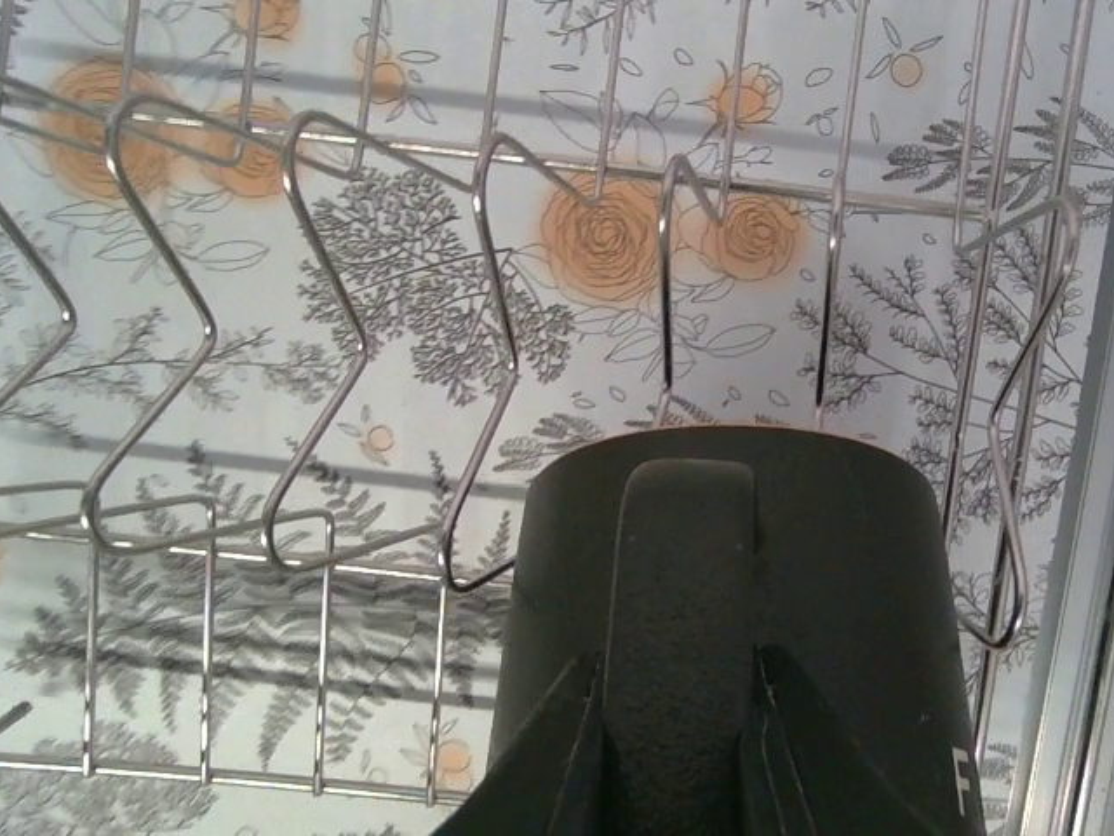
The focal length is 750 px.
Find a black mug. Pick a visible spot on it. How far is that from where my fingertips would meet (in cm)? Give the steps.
Where the fingertips would meet: pixel (683, 690), depth ≈ 9.5 cm
Black mug: pixel (728, 540), depth ≈ 7.9 cm
Ahead = object depth - fingertip depth = 7.9 - 9.5 = -1.6 cm
Right of the fingertips ≈ 0.4 cm
Down from the fingertips ≈ -2.2 cm
Distance = √(ahead² + right² + down²) = √((-1.6)² + 0.4² + (-2.2)²) = 2.7 cm
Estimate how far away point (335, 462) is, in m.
0.222
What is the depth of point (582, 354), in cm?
22.1
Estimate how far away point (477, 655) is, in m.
0.228
